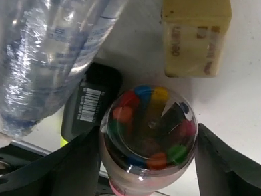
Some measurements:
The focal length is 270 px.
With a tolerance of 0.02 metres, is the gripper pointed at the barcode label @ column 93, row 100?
No.

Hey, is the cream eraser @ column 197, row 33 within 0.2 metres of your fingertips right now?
Yes.

